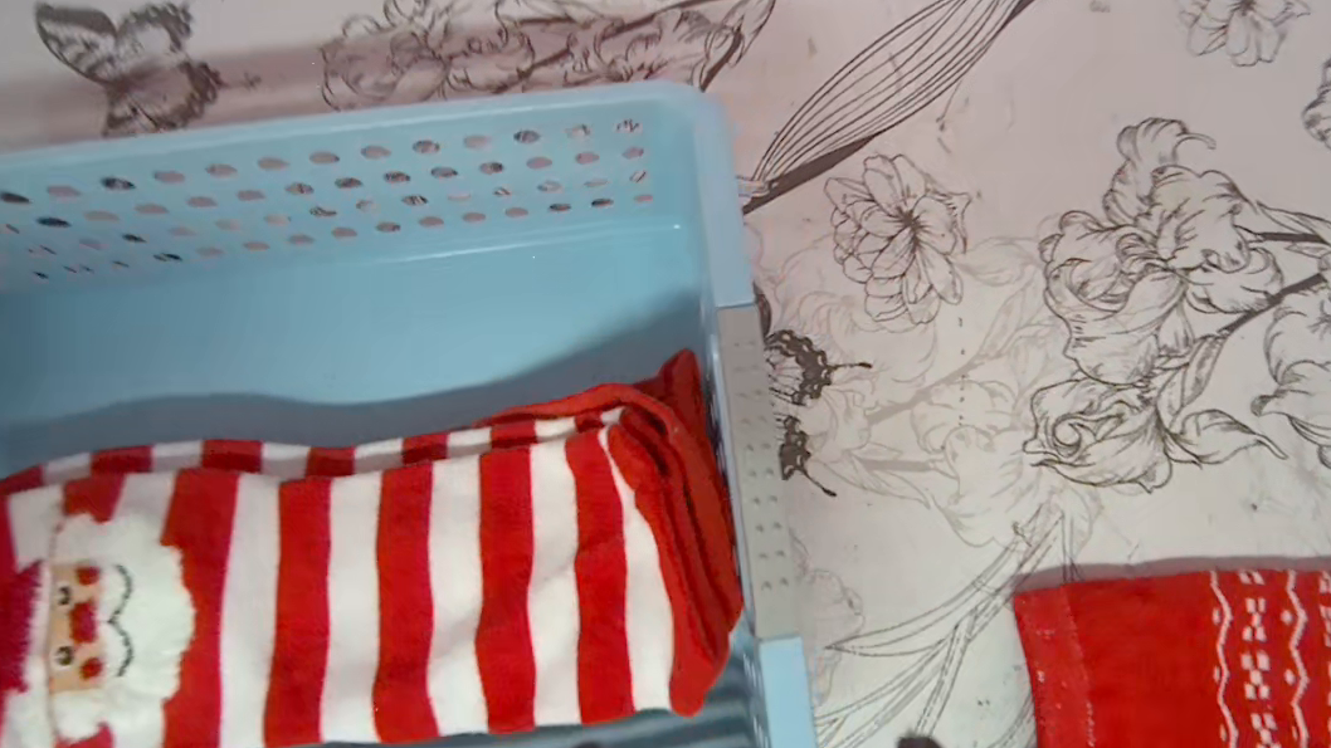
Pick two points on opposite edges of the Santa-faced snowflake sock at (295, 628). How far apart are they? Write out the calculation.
Actual size ≈ 8.6 cm
Edges: (265, 444), (314, 741)
Apparent size = √((314 - 265)² + (741 - 444)²) = 301 px
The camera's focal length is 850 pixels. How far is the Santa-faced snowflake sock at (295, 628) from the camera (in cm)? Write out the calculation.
Distance = focal length × actual size / apparent size = 850 × 8.6 / 301 = 24.3 cm
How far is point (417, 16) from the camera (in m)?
0.34
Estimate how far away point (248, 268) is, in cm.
30.6
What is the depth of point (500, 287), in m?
0.31
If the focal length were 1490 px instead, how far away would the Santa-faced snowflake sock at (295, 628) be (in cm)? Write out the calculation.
Distance = focal length × actual size / apparent size = 1490 × 8.6 / 301 = 42.6 cm
